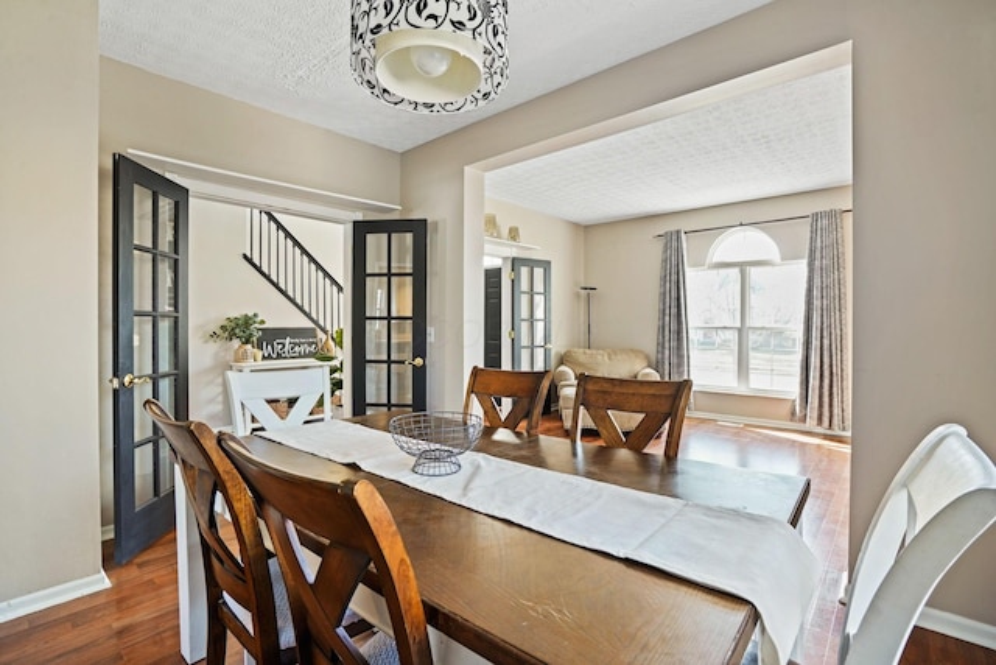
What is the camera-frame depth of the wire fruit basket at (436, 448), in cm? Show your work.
Edge pixels: (389, 429), (483, 429)
Real span parallel to the image plane ≈ 30.6 cm
Span in the image = 483 - 389 = 94 px
Focal length ≈ 480 px
Depth = focal length × real span / span in the image = 480 × 30.6 / 94 = 156.3 cm
